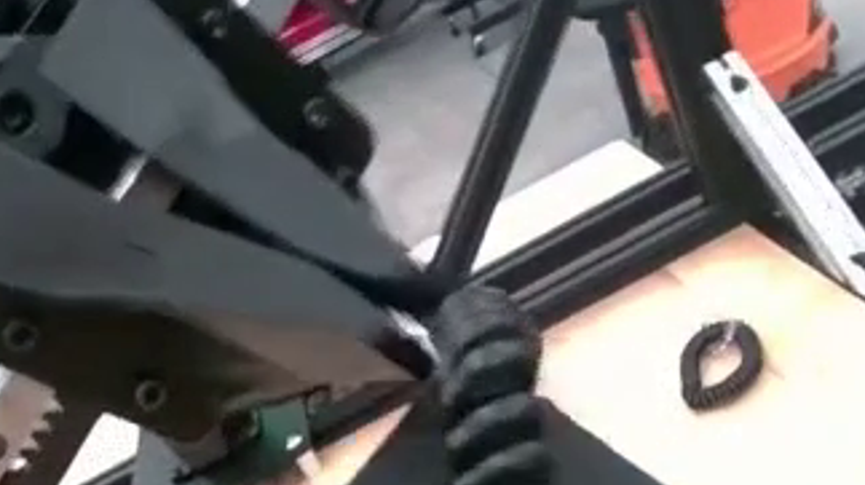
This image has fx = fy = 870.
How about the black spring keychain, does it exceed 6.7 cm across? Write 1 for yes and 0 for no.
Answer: 0
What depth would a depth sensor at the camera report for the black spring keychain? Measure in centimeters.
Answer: About 45.5 cm
